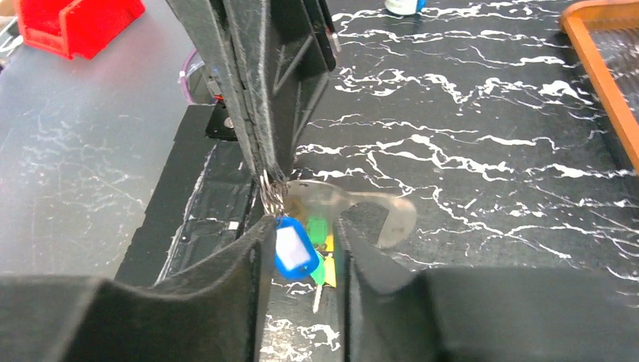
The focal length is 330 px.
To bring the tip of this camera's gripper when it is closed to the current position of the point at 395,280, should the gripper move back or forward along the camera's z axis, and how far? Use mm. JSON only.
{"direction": "back", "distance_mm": 76}

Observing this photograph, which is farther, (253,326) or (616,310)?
(253,326)

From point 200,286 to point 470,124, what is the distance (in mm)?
400

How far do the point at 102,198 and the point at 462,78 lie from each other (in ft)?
1.603

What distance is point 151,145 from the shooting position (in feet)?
1.430

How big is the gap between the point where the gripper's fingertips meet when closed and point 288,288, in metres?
0.195

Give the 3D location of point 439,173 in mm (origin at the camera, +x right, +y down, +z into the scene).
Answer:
(135, -13, 369)

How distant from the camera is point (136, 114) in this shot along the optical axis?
18.47 inches

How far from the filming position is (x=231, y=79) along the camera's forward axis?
0.130m

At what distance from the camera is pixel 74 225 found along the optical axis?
1.269 ft

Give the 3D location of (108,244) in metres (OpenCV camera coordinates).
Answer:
(-0.240, 0.069, 0.368)

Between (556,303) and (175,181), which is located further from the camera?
(175,181)

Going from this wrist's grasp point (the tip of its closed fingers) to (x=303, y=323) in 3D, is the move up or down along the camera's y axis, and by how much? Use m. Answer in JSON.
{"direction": "down", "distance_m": 0.113}

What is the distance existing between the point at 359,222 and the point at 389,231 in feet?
0.108

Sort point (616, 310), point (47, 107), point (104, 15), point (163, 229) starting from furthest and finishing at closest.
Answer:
point (104, 15)
point (47, 107)
point (163, 229)
point (616, 310)

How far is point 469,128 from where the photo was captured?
0.395m

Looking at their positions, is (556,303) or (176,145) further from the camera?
(176,145)

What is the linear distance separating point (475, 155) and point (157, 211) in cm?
37.6

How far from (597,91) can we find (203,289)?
49.0 centimetres

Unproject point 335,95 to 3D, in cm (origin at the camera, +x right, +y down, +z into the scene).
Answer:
(2.1, -12.1, 44.4)

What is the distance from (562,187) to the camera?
1.134 ft

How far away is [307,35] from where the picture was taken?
0.161 m

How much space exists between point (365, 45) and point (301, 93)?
0.370m

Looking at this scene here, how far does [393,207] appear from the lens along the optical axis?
35.5cm

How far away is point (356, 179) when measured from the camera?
377mm

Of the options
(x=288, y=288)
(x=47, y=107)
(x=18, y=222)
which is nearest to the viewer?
(x=288, y=288)

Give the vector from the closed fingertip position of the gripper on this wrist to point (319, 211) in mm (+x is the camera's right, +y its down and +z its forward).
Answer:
(8, 12, 213)
